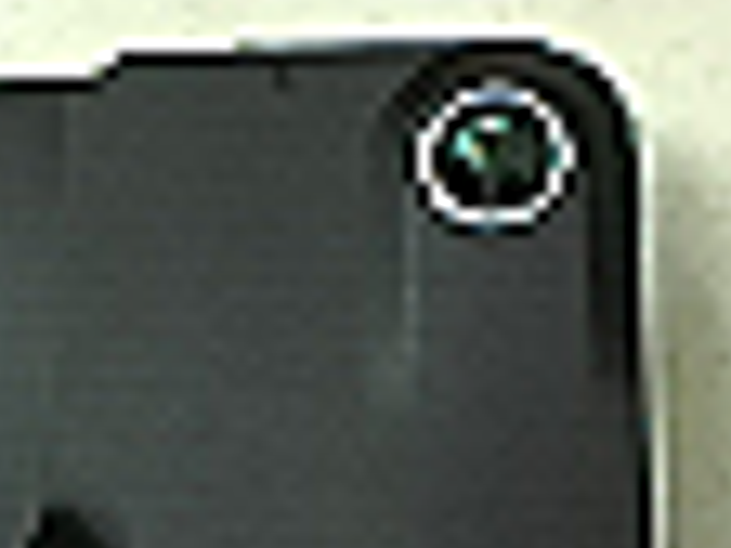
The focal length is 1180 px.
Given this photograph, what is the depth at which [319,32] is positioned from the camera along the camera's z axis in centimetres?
77.0

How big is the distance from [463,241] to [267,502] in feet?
0.398

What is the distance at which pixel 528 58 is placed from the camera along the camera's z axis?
1.495 feet

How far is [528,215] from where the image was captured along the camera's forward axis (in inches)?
17.40

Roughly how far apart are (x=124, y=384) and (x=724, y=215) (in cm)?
40.6

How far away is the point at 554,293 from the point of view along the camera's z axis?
0.435m

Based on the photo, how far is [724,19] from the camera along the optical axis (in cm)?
73.0

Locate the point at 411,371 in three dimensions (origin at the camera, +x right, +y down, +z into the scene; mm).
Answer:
(16, 36, 436)

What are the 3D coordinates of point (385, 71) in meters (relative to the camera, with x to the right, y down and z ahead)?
(0.007, -0.078, 0.464)

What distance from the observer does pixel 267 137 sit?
1.531ft

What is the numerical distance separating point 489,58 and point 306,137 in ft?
0.247

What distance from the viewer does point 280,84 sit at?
0.472 m

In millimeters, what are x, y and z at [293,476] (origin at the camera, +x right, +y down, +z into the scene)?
(-27, 75, 431)

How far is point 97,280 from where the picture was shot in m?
0.465

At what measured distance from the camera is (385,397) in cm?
43.5

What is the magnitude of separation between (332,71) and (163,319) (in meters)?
0.118
